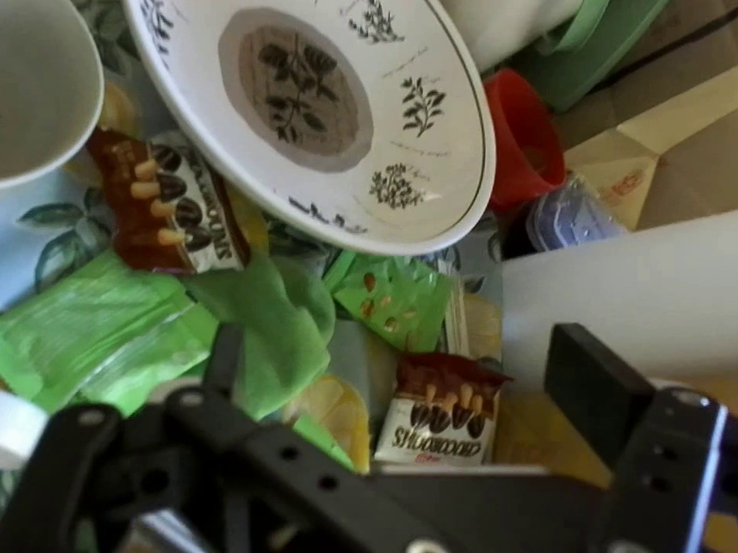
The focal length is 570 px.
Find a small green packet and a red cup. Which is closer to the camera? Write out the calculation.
Small green packet: at (392, 291), depth ≈ 41.4 cm
Red cup: at (529, 175), depth ≈ 50.6 cm
Depths: 41.4 < 50.6
Closer to the camera: small green packet
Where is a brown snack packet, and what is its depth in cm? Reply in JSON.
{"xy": [436, 431], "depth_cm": 39.3}
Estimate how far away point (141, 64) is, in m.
0.38
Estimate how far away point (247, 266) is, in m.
0.35
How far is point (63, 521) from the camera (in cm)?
8.2
